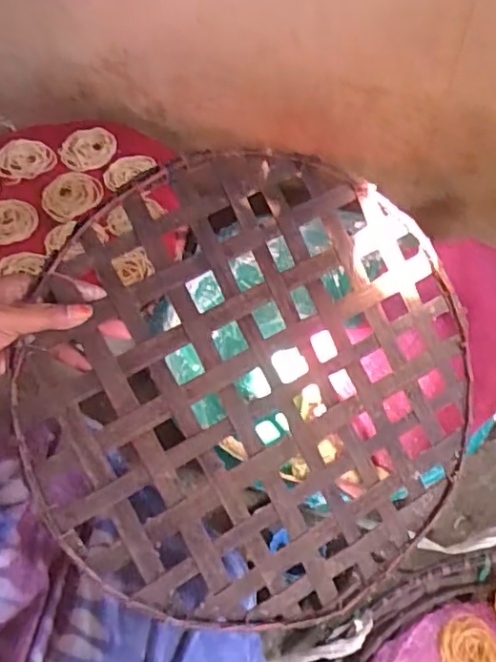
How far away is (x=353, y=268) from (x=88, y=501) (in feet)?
0.936

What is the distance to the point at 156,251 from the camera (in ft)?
1.642

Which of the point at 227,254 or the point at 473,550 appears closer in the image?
the point at 227,254

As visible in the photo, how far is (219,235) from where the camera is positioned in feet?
1.688

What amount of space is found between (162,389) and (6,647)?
276 millimetres

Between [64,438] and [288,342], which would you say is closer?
[64,438]

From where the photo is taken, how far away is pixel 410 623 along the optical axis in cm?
68.1

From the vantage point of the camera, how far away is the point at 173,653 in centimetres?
52.4

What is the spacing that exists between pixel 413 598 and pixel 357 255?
406 mm

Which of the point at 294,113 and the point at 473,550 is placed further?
the point at 294,113

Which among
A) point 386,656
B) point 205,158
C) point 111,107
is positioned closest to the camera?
point 205,158

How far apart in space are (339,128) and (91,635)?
71.4 centimetres

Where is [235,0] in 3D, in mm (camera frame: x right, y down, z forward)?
(-15, -410, 780)

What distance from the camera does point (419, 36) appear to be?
2.532 ft

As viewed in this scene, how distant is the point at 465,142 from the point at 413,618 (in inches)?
24.74

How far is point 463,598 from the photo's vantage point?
703mm

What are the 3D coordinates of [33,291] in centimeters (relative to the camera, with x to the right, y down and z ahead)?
(-15.5, -2.9, 46.1)

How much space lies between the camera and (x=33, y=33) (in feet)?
2.744

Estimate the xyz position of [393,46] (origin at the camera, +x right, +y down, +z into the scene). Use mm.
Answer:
(186, -363, 791)

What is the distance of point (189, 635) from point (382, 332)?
311mm

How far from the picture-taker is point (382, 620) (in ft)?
2.217

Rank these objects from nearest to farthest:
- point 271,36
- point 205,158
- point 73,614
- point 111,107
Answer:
point 205,158 < point 73,614 < point 271,36 < point 111,107

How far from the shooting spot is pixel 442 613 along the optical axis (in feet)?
2.257
